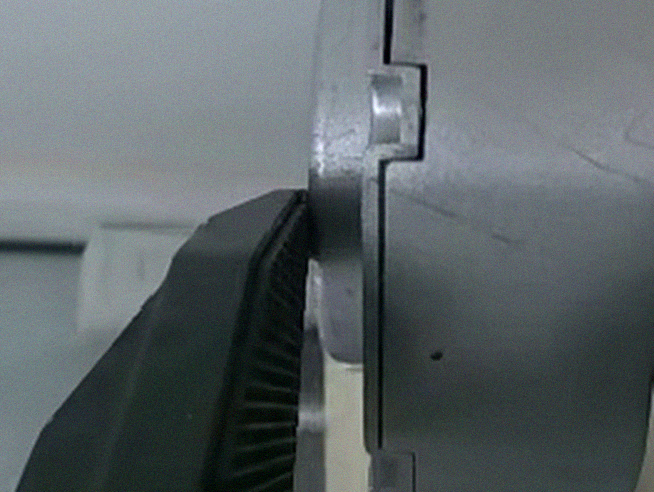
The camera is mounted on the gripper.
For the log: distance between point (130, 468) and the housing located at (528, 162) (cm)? About 4.2 centimeters, straight-line.
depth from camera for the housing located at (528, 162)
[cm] Maybe 8.6 centimeters.
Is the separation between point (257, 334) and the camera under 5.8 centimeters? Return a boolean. False
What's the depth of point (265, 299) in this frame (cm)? About 7.6 centimeters.
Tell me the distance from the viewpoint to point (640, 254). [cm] Around 8.7 centimeters.
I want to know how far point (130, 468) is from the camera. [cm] Estimated at 6.5 centimeters.
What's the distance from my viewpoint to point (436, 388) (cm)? I'd estimate 9.6 centimeters.
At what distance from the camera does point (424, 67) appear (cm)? The camera is 8.8 centimeters from point (424, 67).
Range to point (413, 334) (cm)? I'd estimate 9.3 centimeters.
